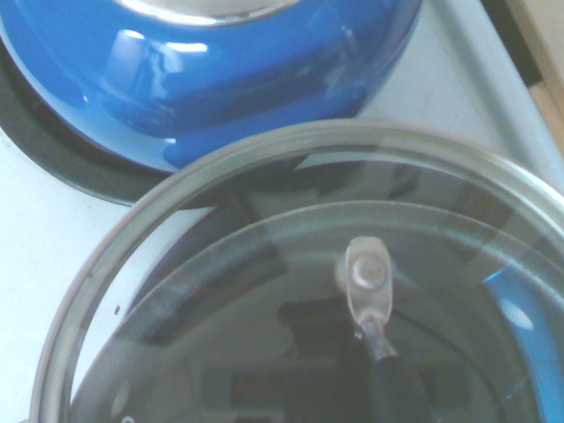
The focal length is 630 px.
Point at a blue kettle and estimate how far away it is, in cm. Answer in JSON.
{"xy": [208, 71], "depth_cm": 18.9}
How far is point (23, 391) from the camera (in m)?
0.28
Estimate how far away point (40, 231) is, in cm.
28.7
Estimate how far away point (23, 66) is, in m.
0.21
